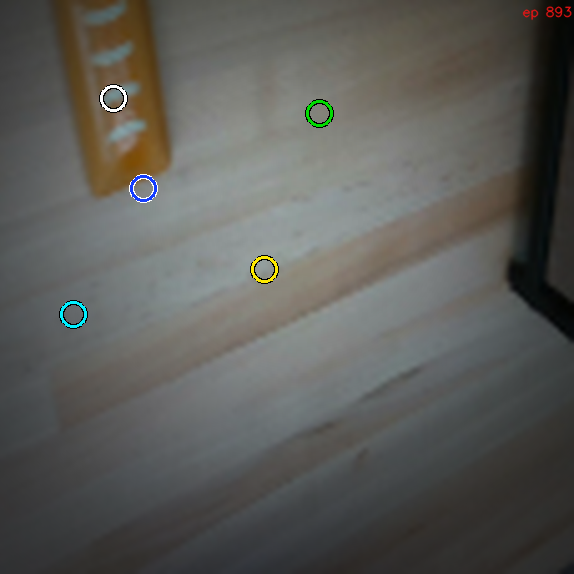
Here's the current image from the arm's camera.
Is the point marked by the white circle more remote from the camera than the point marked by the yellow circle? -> No.
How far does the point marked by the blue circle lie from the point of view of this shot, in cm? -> 39.1 cm.
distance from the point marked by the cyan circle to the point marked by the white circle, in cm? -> 11.0 cm.
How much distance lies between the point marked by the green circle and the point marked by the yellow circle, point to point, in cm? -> 9.1 cm.
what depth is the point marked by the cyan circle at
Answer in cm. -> 39.4 cm.
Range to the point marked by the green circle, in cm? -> 43.1 cm.
